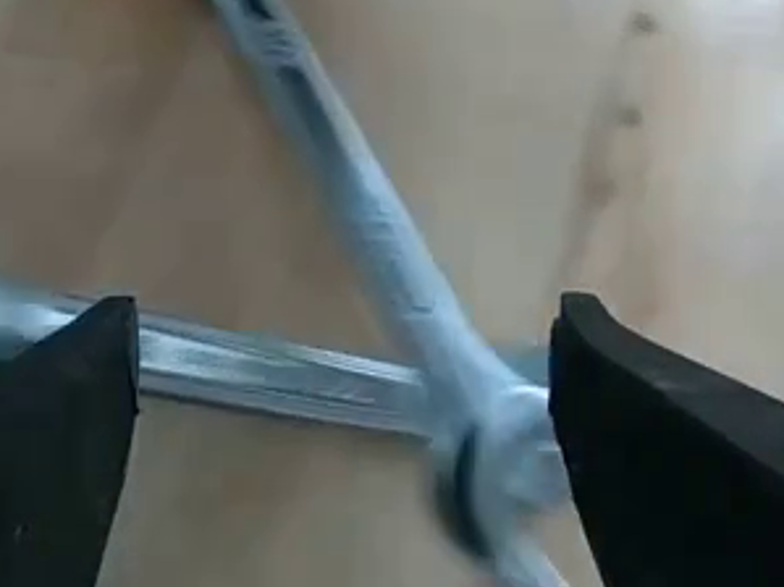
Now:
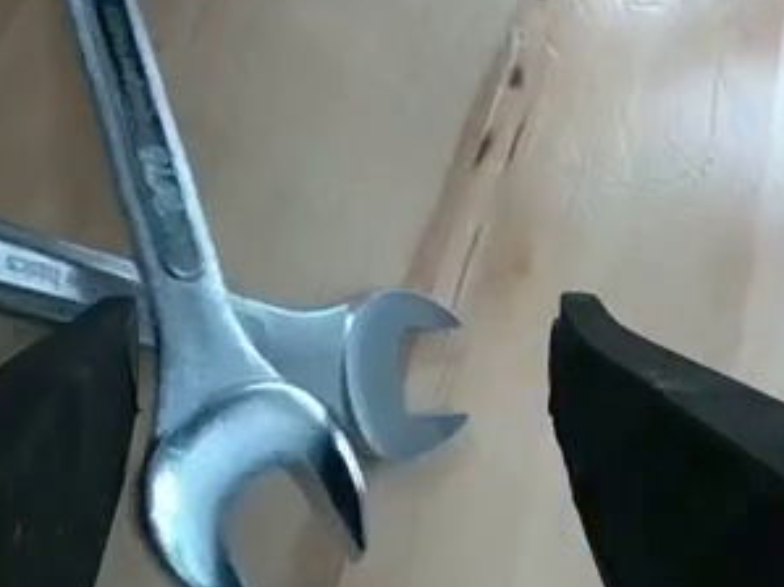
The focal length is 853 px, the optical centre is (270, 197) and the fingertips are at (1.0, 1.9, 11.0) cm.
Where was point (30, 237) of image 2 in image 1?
[195, 330]
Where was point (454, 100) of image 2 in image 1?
[568, 148]
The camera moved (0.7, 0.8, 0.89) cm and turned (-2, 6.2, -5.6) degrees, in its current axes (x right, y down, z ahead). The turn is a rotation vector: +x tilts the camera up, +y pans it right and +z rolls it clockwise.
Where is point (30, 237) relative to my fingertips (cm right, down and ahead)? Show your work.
In image 1: (195, 330)
Lens distortion: small
With the camera's turn undone = (195, 330) rotated by (2, -6.2, 5.6) degrees = (90, 289)
Shift in x = 90 - 30 = 60 px
Pixels from centre = 90 - 270 = -180 px
Depth = (focal length * move right - pixels from centre * move ahead) / shift = (853 * 0.7 - (-180) * 0.89) / 60 = (597.1 - (-160.2)) / 60 = 757.3 / 60 = 12.6 cm
Right of the camera = (x - centre x) * depth / focal length = (30 - 270) * 12.6 / 853 = -3.5 cm
Down from the camera = (y - centre y) * depth / focal length = (237 - 197) * 12.6 / 853 = 0.6 cm
Offset = (right, down, depth) - fingertips = (-3.5, 0.6, 12.6) - (1.0, 1.9, 11.0) = (-4.5, -1.3, 1.6) cm
Would closing now pinch that exact spot? no
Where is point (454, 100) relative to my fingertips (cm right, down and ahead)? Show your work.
In image 1: (568, 148)
Lens distortion: small
With the camera's turn undone = (568, 148) rotated by (2, -6.2, 5.6) degrees = (473, 144)
Shift in y = 144 - 100 = 44 px
Pixels from centre = 144 - 197 = -53 px
Depth = (focal length * move down - pixels from centre * move ahead) / shift = (853 * 0.8 - (-53) * 0.89) / 44 = (682.4 - (-47.17)) / 44 = 729.57 / 44 = 16.6 cm
Right of the camera = (x - centre x) * depth / focal length = (454 - 270) * 16.6 / 853 = 3.6 cm
Down from the camera = (y - centre y) * depth / focal length = (100 - 197) * 16.6 / 853 = -1.9 cm
Offset = (right, down, depth) - fingertips = (3.6, -1.9, 16.6) - (1.0, 1.9, 11.0) = (2.6, -3.8, 5.6) cm
Would closing now pinch that exact spot? no
